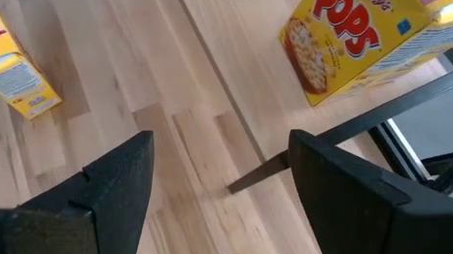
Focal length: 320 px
What is the current distance between the fingertips and the yellow cereal box at (7, 72)?
a. 24 cm b. 37 cm
a
